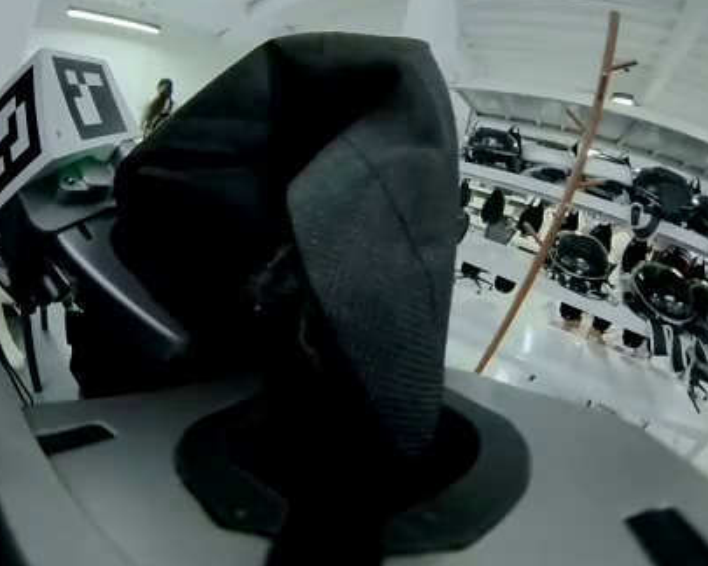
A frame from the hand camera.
**Question:** What's the camera's distance to the spot at pixel (x=556, y=63)? Reply in plain English.
**Answer:** The spot at pixel (x=556, y=63) sits about 1.604 m away.

**Question:** What's the spatial distance between the spot at pixel (x=511, y=11) and the spot at pixel (x=595, y=182)? Reply in plain English.
**Answer:** ~1.764 m

**Question:** Say the depth of the spot at pixel (x=161, y=30). Reply in plain English.
**Answer:** Close to 1.917 m.

**Question:** Give me the depth of the spot at pixel (x=590, y=278). Reply in plain English.
**Answer:** Depth: 0.969 m.

**Question:** What's the depth of the spot at pixel (x=385, y=194) in this frame? Reply in plain English.
**Answer:** 0.074 m, roughly.

**Question:** camera to the spot at pixel (x=511, y=11) distance pls
Reply in plain English.
**Answer:** 1.197 m.

**Question:** Distance to the spot at pixel (x=270, y=32) exceeds distance to the spot at pixel (x=595, y=182) by how much? Reply in plain English.
**Answer:** 1.068 m.

